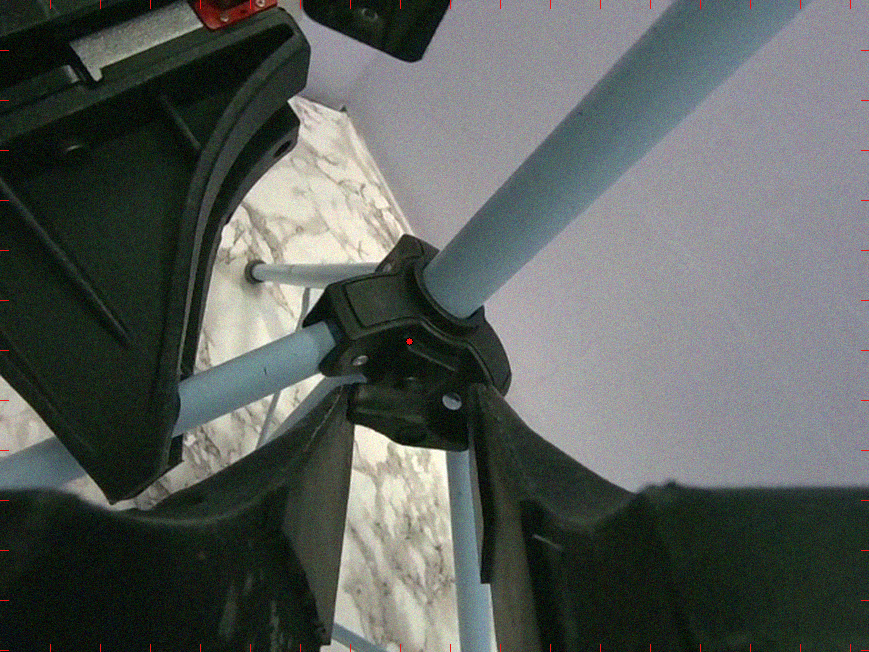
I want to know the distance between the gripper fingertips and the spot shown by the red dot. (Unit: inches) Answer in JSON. {"value_in": 0.7}
